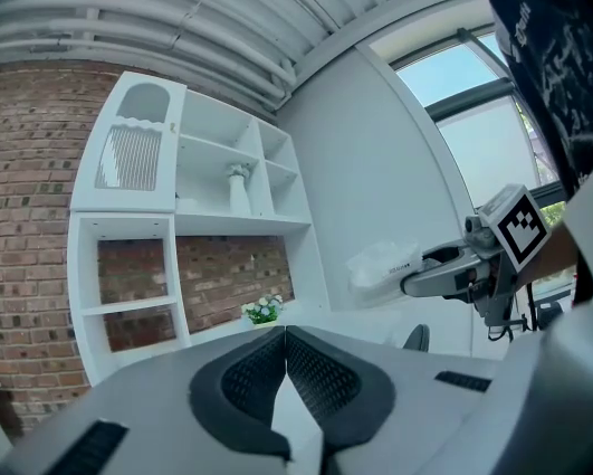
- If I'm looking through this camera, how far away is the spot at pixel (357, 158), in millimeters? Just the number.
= 1063
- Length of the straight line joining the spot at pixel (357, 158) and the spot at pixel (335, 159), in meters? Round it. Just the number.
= 0.17
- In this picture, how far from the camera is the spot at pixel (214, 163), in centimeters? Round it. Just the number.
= 70
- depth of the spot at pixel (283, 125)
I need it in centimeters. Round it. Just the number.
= 152
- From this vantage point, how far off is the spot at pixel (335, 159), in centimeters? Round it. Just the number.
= 117
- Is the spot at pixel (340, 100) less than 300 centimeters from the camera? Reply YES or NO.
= YES
